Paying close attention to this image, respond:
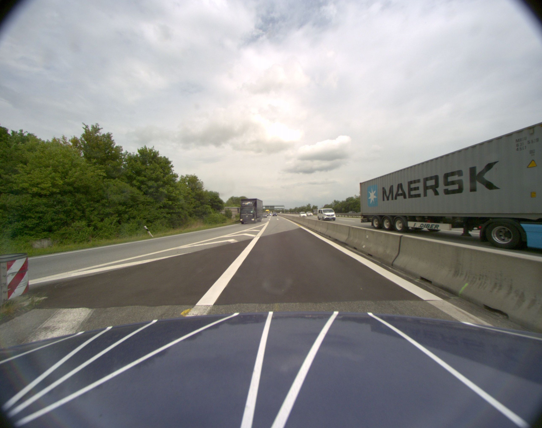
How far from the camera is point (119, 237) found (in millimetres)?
15548

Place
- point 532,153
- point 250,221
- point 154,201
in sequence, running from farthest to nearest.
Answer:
1. point 250,221
2. point 154,201
3. point 532,153

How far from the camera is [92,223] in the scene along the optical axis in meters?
14.9

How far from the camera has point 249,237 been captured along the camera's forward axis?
42.3 feet

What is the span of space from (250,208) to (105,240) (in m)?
18.0

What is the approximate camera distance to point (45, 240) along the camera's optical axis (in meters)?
12.6

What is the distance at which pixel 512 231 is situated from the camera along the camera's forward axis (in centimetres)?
641

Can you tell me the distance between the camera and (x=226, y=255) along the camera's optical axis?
7761 millimetres

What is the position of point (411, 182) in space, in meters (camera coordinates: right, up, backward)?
(8.05, 1.78, -11.04)

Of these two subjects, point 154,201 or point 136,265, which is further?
point 154,201

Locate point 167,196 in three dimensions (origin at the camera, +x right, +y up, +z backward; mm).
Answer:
(-11472, 1943, -21342)

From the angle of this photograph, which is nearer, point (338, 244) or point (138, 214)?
point (338, 244)

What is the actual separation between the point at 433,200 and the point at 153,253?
13796 mm

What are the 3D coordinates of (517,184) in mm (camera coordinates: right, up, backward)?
(9051, 1076, -7064)

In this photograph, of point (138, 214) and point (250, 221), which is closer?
point (138, 214)

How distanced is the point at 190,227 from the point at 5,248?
46.6 ft

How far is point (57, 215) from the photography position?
13221 millimetres

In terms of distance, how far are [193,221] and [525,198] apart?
1076 inches

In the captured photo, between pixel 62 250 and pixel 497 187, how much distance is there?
66.6ft

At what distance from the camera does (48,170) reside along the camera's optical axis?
520 inches

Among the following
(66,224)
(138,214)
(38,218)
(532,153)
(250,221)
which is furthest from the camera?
(250,221)

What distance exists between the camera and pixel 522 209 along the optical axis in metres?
6.11

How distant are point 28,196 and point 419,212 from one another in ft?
76.3
